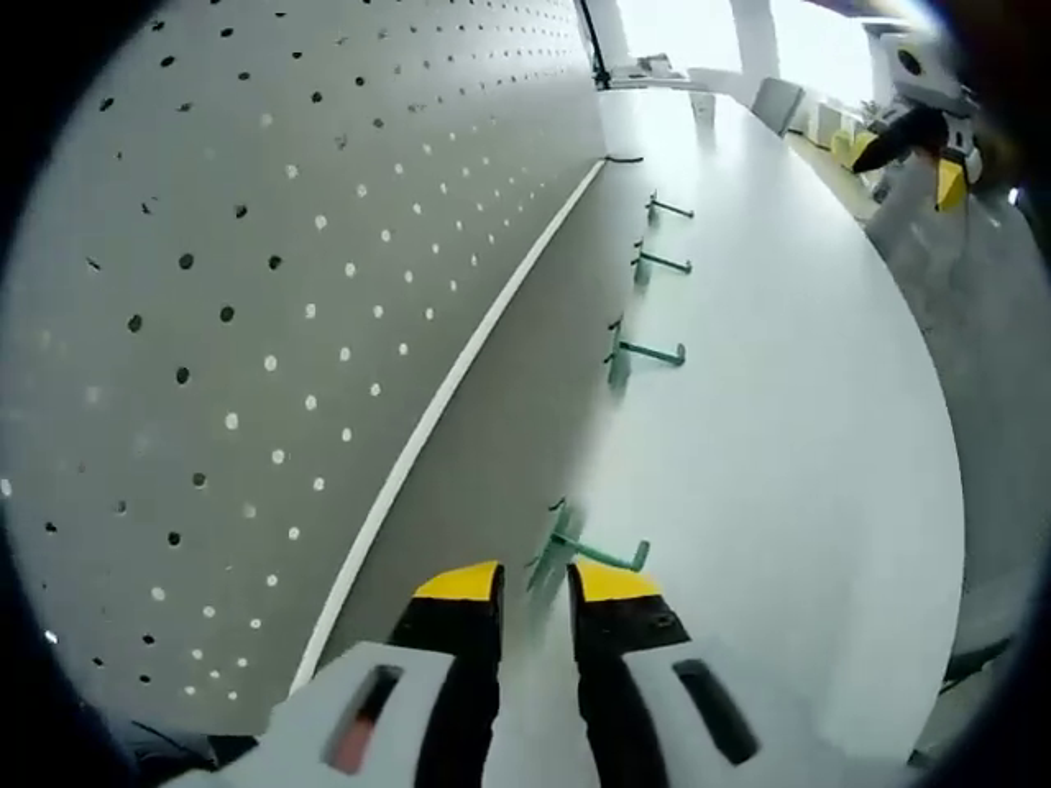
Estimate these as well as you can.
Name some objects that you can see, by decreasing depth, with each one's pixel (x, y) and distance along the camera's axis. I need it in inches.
1. green pegboard hook: [641, 261], 9.5 in
2. green pegboard hook: [616, 360], 7.6 in
3. green pegboard hook: [567, 521], 5.8 in

